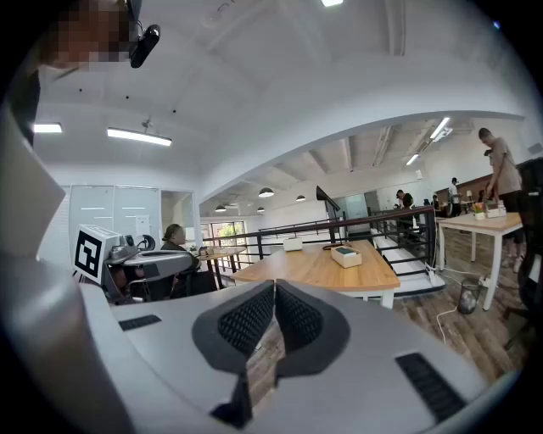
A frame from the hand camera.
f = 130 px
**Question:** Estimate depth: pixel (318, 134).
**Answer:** 159.2 centimeters or so.

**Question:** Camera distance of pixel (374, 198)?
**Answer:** It's roughly 537.4 centimeters from the lens.

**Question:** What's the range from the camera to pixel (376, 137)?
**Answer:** About 325.7 centimeters.

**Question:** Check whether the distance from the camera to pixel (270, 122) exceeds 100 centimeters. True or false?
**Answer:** true

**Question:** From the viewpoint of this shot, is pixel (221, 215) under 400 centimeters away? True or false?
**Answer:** false

